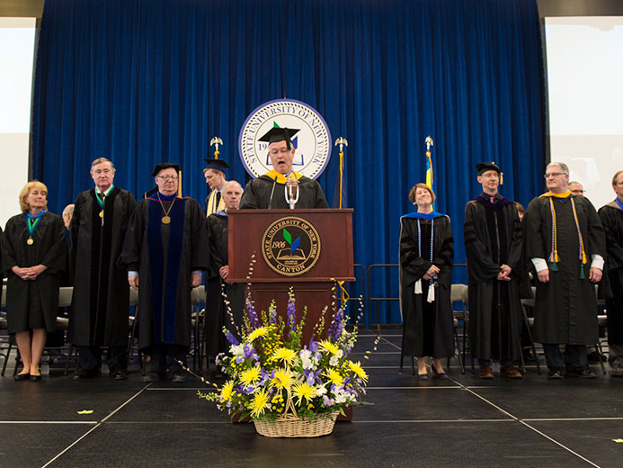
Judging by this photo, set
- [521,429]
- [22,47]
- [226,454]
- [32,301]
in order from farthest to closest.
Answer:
[22,47] → [32,301] → [521,429] → [226,454]

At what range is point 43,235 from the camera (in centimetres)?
446

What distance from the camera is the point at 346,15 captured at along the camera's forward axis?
8761mm

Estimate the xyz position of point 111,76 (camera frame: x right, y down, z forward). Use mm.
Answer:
(-2773, -2182, 8453)

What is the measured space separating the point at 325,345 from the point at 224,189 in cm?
260

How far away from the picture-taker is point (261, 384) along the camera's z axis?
2483 millimetres

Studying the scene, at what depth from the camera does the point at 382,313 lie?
27.7 feet

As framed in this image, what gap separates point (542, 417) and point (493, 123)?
246 inches

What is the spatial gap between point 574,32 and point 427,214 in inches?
205

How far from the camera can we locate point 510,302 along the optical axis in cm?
461

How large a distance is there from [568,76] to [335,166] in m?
3.24

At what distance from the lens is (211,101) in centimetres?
851

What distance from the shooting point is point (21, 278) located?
4.36 meters

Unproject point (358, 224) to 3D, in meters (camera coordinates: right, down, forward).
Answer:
(0.63, -0.13, 8.45)

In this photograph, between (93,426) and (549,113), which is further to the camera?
(549,113)

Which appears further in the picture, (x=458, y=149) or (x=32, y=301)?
(x=458, y=149)

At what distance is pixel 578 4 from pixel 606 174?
2279mm

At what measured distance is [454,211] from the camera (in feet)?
28.0

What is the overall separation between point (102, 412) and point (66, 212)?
2.81 m

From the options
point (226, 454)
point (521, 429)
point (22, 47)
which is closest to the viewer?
point (226, 454)

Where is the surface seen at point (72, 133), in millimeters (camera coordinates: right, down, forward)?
(-3286, -1377, 8373)

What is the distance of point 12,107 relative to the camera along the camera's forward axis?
7.86 meters

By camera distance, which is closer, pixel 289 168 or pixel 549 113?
pixel 289 168
